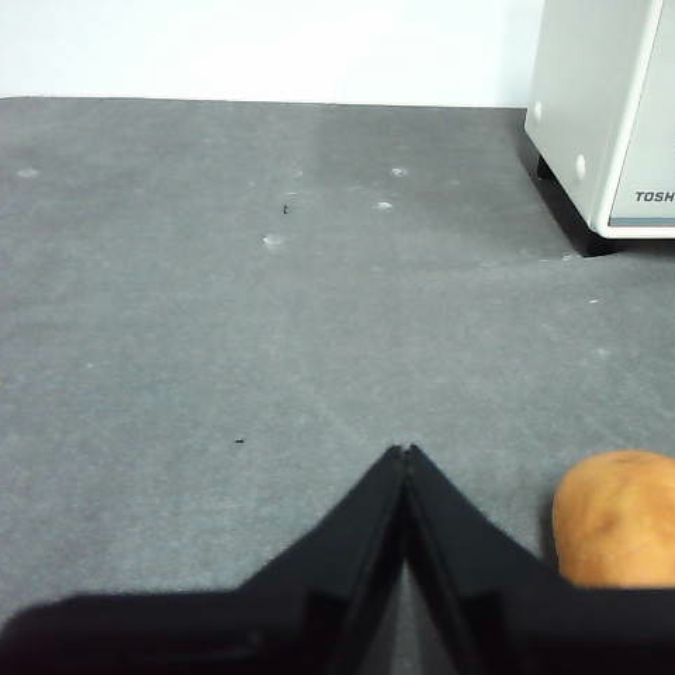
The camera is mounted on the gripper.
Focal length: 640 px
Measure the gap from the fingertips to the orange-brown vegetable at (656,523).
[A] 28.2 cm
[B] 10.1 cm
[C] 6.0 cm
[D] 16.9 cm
[B]
